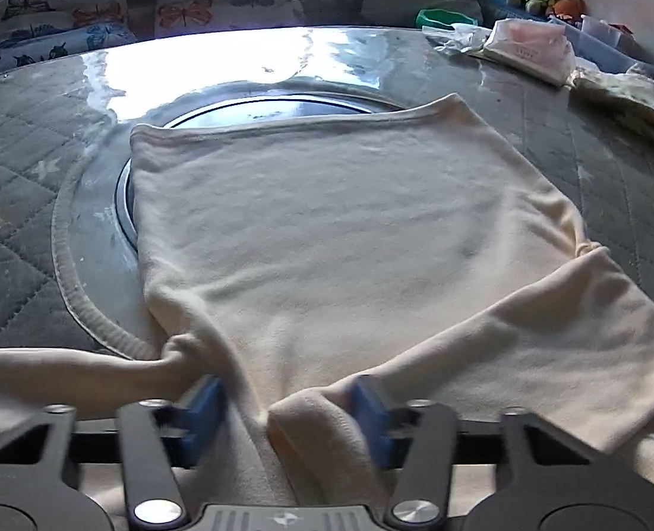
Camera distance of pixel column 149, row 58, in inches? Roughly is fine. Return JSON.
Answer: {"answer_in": 17}
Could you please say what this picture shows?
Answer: A cream-coloured garment lies partly folded over a shiny round-centred surface, with two dark gripper devices with blue parts at the bottom of the view.
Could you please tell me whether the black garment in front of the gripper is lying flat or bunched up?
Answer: The garment is actually cream rather than black, and it is partly spread out with folds and bunching near the gripper.
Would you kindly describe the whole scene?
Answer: A cream piece of clothing is draped over a surface with a glossy, circular centre and a grey quilted-looking area around it. Two dark grippers with blue parts reach in from the bottom edge. In the background there are patterned fabrics on the left, and a green item, a pale pink-and-white package and other clutter on the right.
